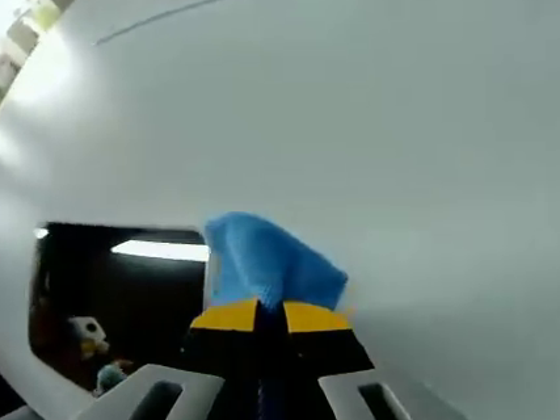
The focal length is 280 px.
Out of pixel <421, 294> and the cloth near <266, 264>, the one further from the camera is pixel <421, 294>.
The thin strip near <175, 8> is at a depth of 316 mm.
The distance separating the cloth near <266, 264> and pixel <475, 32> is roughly 315 mm.
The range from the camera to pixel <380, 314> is 155 mm.
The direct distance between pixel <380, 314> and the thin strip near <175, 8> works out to 458 mm.
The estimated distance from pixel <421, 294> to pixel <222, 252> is 123 mm.
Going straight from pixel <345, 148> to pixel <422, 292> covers 112 mm.
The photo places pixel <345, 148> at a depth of 191 mm.
